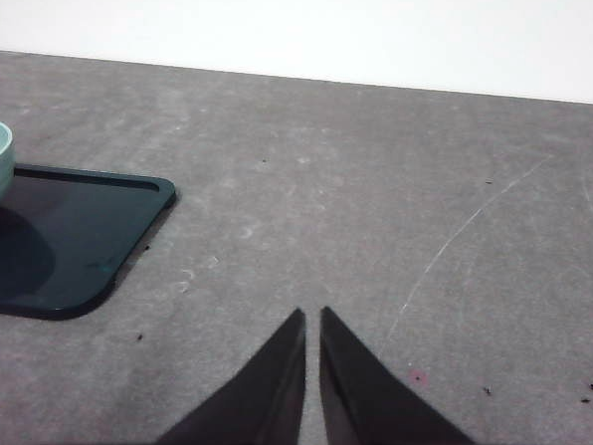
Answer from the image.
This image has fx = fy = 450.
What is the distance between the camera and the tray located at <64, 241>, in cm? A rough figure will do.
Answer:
33 centimeters
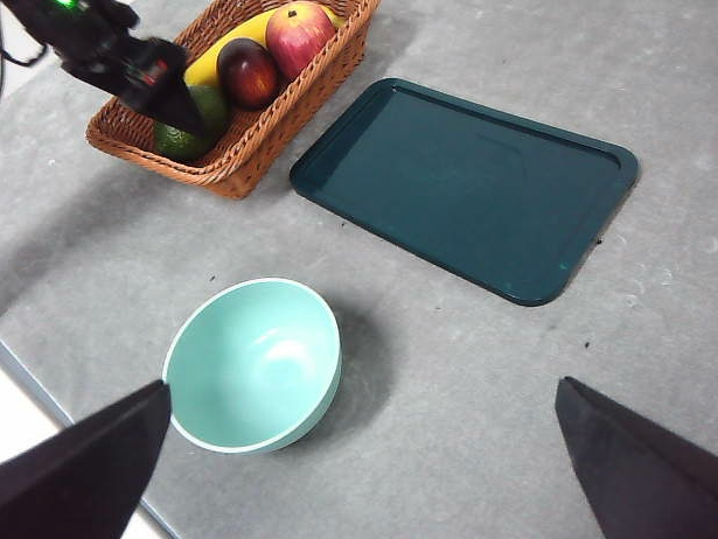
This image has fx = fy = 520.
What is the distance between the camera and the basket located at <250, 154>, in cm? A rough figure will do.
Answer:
45 centimeters
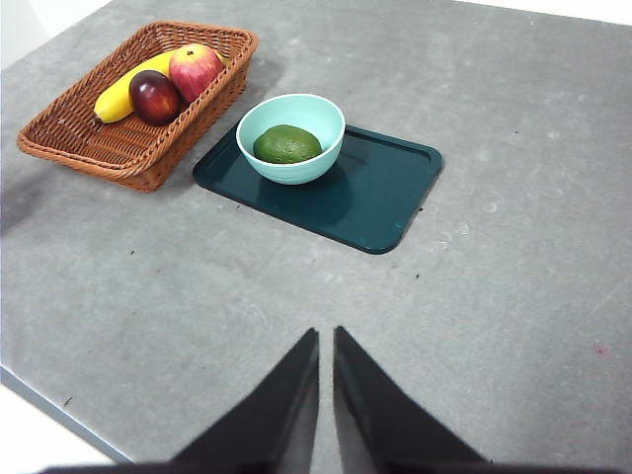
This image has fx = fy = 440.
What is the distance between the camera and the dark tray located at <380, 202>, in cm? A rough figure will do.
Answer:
48 centimeters
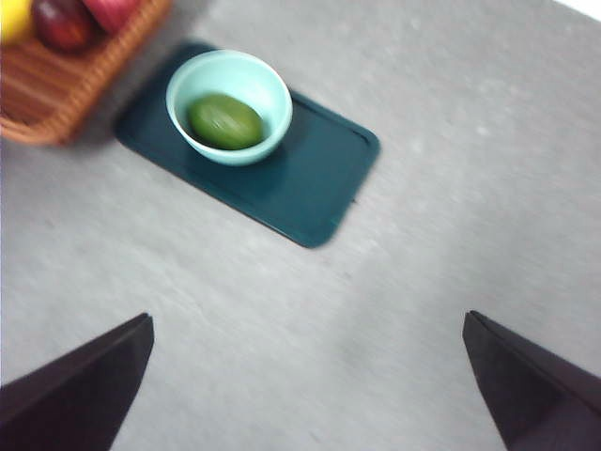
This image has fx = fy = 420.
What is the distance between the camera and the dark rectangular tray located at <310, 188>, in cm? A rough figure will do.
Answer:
47 centimeters
